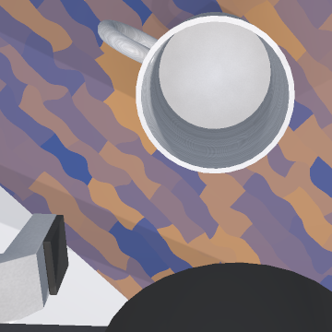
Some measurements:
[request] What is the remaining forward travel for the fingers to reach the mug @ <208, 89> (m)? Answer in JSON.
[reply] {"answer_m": 0.212}
